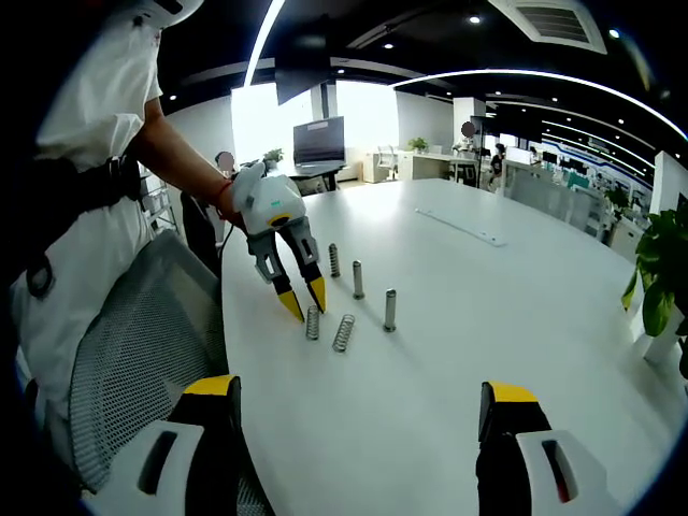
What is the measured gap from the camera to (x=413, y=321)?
29.1 centimetres

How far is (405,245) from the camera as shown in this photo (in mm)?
477

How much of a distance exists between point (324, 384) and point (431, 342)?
0.447ft

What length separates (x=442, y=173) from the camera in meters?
3.878

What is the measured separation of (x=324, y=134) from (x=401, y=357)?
3.501 ft

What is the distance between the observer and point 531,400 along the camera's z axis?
0.214 feet

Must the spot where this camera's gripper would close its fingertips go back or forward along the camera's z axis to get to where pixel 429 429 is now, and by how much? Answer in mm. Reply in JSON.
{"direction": "forward", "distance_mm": 44}

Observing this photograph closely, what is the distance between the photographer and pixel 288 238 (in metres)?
0.295

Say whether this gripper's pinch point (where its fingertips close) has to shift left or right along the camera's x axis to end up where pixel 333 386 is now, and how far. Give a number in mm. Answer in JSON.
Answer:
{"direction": "left", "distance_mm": 25}

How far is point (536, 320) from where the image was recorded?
10.31 inches

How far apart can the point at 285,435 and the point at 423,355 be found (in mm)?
173

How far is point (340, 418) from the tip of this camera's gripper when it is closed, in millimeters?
98

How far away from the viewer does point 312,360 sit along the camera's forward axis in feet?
0.815

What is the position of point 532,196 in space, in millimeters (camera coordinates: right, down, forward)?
(870, -388, 810)

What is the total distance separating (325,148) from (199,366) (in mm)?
1061

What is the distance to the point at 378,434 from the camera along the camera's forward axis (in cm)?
17.1

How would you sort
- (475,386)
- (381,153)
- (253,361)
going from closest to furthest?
1. (475,386)
2. (253,361)
3. (381,153)

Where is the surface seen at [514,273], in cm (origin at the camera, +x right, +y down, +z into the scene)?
(31.4, -0.4, 36.7)

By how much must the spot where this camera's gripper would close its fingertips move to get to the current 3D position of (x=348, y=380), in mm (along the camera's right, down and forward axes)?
(-9, 49, 100)

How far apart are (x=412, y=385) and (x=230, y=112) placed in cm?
479.9

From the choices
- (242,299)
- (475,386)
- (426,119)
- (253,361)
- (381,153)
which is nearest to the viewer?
(475,386)

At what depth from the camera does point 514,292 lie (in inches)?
12.64

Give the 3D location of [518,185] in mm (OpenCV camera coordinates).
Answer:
(839, -461, 874)

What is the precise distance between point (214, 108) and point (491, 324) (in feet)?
16.111

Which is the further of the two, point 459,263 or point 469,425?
point 459,263

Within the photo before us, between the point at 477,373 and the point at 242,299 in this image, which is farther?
the point at 242,299

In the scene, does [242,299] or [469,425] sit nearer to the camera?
[469,425]
